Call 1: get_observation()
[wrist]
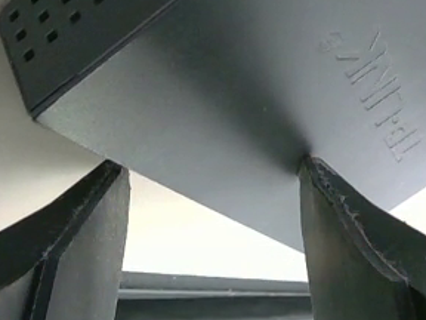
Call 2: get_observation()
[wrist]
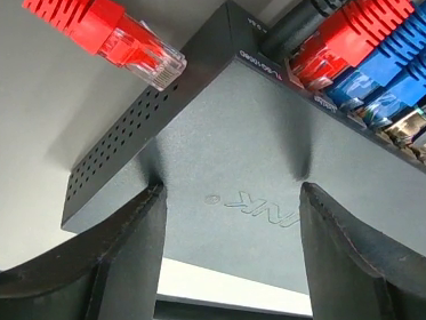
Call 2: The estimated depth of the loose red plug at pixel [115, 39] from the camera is 11.5 centimetres.
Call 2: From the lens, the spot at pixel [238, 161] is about 14.1 centimetres away.
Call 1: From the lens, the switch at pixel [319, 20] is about 10.4 centimetres away.
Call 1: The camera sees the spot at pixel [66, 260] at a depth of 9.1 centimetres.
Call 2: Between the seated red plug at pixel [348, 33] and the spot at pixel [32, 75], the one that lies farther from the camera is the spot at pixel [32, 75].
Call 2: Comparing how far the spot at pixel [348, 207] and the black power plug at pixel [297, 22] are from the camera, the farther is the spot at pixel [348, 207].
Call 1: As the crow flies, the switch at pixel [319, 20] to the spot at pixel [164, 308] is 21.1 centimetres.
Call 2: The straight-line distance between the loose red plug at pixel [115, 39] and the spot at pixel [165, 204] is 5.7 centimetres.
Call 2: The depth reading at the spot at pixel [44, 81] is 14.2 centimetres.
